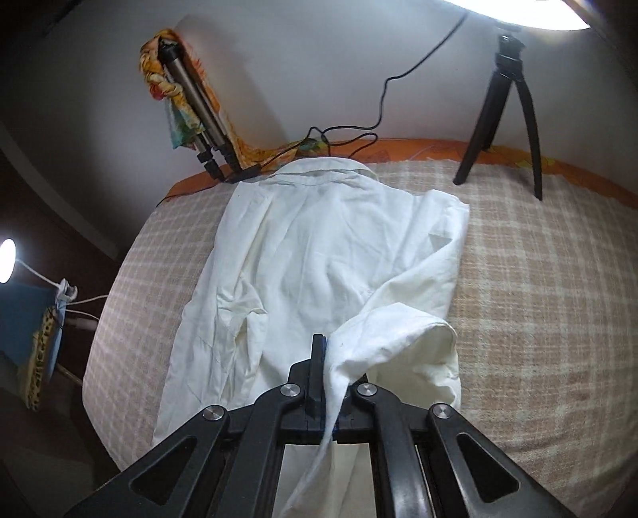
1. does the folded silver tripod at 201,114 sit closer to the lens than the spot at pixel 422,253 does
no
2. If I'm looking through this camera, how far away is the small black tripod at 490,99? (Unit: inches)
about 6.5 inches
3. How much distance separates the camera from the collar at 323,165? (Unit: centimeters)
about 32.6 centimeters
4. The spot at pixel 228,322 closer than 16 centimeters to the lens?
no
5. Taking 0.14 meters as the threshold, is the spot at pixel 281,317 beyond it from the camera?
yes
